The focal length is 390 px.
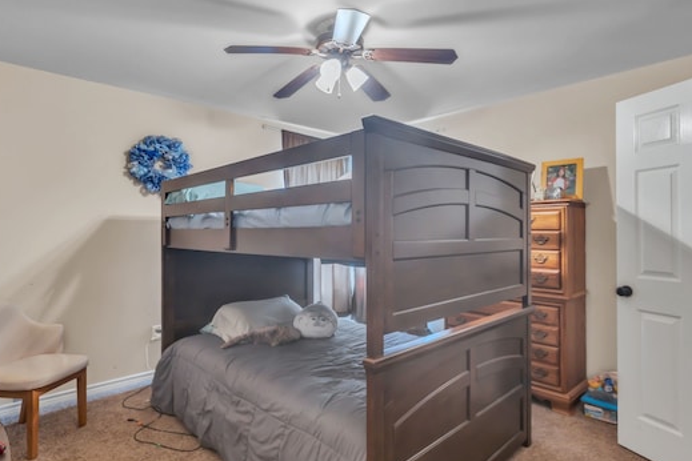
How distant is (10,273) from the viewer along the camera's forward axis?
244 cm

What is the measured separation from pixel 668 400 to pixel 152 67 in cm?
356

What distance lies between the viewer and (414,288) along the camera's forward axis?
151 cm

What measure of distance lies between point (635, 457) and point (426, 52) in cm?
242

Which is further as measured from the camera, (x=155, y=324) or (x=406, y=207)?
(x=155, y=324)

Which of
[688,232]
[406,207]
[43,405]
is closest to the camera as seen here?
[406,207]

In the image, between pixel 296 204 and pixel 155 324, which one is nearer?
pixel 296 204

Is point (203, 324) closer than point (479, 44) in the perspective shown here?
No

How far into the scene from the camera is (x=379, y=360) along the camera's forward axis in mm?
1360

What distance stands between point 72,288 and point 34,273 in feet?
0.85

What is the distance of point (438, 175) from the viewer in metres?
1.61

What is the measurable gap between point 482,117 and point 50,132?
349 cm

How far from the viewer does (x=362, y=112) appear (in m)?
3.66

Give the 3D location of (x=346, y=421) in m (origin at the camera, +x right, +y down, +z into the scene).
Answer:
(0.00, 0.75, 1.53)

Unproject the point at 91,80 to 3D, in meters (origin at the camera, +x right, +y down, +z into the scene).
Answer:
(-1.85, -1.09, 2.71)

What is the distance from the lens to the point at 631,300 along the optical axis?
227 cm

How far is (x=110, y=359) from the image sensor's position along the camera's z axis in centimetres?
285

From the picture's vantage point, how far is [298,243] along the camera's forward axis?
1607 millimetres

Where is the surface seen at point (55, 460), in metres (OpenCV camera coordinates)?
(-1.56, 1.23, 2.00)

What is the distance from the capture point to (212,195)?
2.54 meters

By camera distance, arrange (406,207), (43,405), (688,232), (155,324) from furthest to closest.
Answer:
(155,324), (43,405), (688,232), (406,207)

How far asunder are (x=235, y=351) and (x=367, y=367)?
1.19 metres

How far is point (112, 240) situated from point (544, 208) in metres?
3.21
